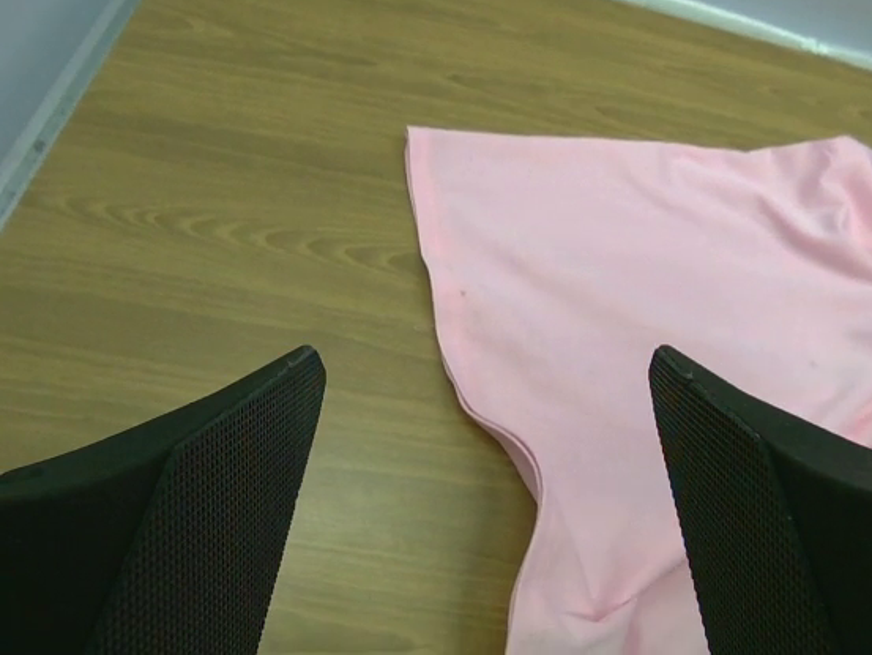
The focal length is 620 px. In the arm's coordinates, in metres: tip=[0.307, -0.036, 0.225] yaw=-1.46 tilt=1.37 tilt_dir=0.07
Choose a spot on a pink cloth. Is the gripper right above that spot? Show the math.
Pink cloth: at (828, 283)
Spot straight below the gripper: (413, 501)
Gap right in the image ≈ 0.298 m
Gap up in the image ≈ 0.164 m
Image right, in the arm's axes = (cos(yaw), sin(yaw)) = (cos(-1.46), sin(-1.46)) = (0.111, -0.994)
Image up, in the arm's axes = (-sin(yaw), cos(yaw)) = (0.994, 0.111)
Move = gap right × image right + gap up × image up = 0.298 × (0.111, -0.994) + 0.164 × (0.994, 0.111) = (0.196, -0.278) m
Target = tip + move = (0.307, -0.036) + (0.196, -0.278) = (0.503, -0.314) m
Distance to move = √(0.196² + (-0.278)²) = 0.340 m
Lined up (within 0.02 m)? 0.340 ≥ 0.02, so no
